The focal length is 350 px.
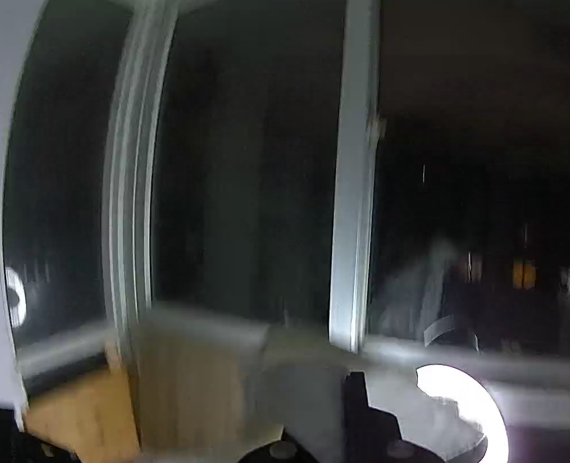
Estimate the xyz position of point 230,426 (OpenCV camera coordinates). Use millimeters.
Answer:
(-162, 502, 822)

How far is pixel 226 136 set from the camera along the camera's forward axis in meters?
0.916

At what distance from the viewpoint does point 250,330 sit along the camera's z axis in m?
0.820

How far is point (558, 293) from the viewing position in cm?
56.6

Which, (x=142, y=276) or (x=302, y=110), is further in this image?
(x=142, y=276)

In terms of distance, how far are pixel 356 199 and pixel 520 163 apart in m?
0.366

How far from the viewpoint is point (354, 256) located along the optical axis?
0.741m

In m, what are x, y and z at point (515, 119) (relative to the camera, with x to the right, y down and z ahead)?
(0.473, -0.261, 0.609)

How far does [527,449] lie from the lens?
1.932 ft

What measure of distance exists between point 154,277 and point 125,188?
0.292 m

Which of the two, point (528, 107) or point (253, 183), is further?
point (253, 183)

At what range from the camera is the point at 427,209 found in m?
0.702

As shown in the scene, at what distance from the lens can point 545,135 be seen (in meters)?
0.579

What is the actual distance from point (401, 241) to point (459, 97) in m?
0.351

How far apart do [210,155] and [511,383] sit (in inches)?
36.33

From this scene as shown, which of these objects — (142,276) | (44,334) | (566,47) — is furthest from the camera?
(142,276)

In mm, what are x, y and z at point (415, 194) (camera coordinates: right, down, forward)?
(275, -85, 714)

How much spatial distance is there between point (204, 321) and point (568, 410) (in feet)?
3.121

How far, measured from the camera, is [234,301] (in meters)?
0.905

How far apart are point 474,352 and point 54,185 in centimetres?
122.2

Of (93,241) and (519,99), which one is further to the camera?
(93,241)

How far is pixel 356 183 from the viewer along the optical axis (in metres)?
0.739

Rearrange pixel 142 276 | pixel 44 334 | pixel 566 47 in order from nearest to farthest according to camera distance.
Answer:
pixel 566 47
pixel 44 334
pixel 142 276
